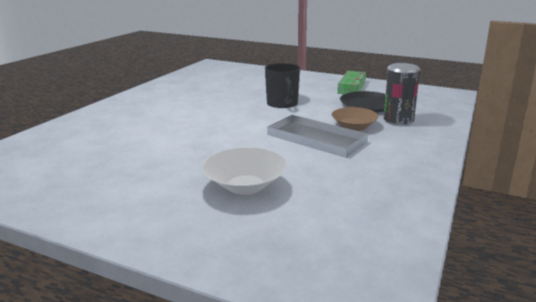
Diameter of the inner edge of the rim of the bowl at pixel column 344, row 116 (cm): 9.4 cm
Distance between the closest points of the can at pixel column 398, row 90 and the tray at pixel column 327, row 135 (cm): 11.1 cm
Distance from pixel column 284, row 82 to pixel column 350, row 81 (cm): 21.6 cm
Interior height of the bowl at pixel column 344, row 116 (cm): 1.8 cm
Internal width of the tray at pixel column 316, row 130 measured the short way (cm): 8.2 cm
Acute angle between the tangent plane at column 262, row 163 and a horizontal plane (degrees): 44°
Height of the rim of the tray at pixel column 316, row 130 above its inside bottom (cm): 1.6 cm
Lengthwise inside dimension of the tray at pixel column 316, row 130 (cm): 17.6 cm
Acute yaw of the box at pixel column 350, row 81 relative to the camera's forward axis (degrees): 21°
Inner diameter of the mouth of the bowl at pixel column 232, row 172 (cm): 12.9 cm
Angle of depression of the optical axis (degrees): 25°
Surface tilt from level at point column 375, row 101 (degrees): 2°
